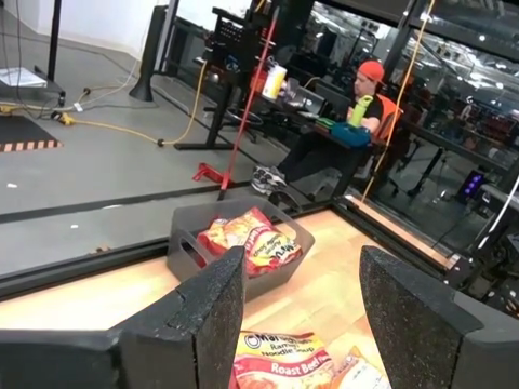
<question>How far is the packet at 281,361 in front of your fingers, counting only the direction they point? [mm] Roughly is fine.</question>
<answer>198 mm</answer>
